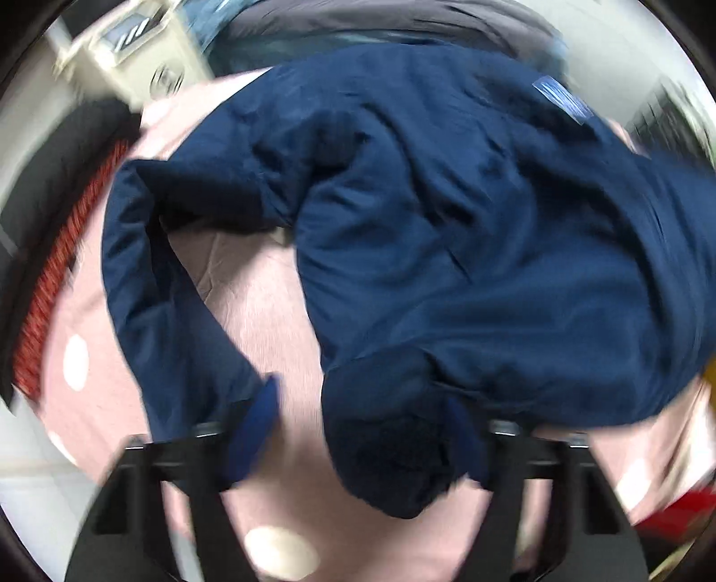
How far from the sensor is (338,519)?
170 mm

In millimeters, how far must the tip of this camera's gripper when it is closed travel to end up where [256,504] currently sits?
168

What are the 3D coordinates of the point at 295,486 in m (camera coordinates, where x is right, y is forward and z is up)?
(-0.049, 0.178, -0.148)

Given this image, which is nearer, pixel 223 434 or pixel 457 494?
pixel 223 434

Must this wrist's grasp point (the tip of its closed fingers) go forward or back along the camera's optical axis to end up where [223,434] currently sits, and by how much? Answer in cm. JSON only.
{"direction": "back", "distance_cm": 6.1}

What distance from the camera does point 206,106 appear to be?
1.039 ft

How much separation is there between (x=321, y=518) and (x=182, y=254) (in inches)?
10.80

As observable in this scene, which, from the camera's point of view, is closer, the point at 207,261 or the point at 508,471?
the point at 508,471

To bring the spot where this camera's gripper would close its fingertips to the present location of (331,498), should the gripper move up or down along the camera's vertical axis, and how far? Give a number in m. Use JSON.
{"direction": "down", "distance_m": 0.121}

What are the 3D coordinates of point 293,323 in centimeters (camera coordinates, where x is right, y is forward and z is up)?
(-5.0, 21.4, -1.8)

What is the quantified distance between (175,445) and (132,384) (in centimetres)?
23.1

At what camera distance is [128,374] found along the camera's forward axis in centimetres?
20.5

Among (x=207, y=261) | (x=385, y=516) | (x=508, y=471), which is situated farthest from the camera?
(x=207, y=261)

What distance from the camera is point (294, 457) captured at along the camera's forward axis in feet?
0.606

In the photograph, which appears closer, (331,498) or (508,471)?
(508,471)

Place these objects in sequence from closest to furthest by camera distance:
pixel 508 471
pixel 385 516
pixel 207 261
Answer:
1. pixel 508 471
2. pixel 385 516
3. pixel 207 261

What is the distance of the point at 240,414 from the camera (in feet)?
0.269

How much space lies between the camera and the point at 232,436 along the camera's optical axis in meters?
0.071

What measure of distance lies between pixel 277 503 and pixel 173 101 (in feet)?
2.151

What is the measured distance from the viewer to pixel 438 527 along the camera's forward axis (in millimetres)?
163

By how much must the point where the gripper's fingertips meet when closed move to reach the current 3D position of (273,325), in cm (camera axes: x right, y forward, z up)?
(-6.7, 8.3, 1.5)

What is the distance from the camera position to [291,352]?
20.7 cm

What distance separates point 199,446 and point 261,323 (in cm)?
15.9

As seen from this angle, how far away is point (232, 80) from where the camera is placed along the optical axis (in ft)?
1.117

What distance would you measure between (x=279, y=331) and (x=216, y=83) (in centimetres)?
49.4

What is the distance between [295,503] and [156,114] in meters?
0.654

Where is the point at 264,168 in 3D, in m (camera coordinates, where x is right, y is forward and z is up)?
(-0.071, 0.187, 0.102)
